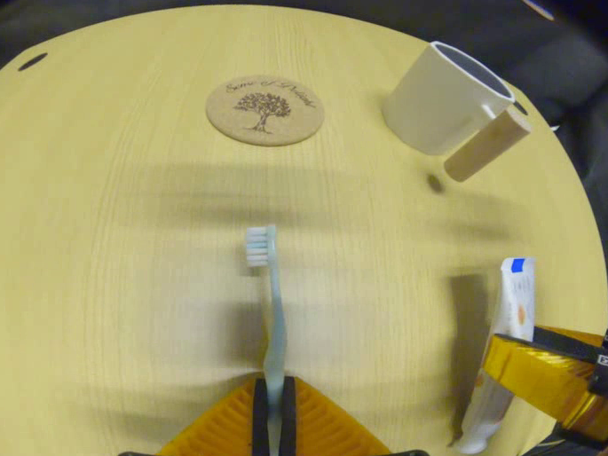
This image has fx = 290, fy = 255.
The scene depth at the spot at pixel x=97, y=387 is 107 millimeters.
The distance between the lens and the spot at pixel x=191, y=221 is 162 millimeters.
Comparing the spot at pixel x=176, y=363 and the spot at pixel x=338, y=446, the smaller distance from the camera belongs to the spot at pixel x=338, y=446.
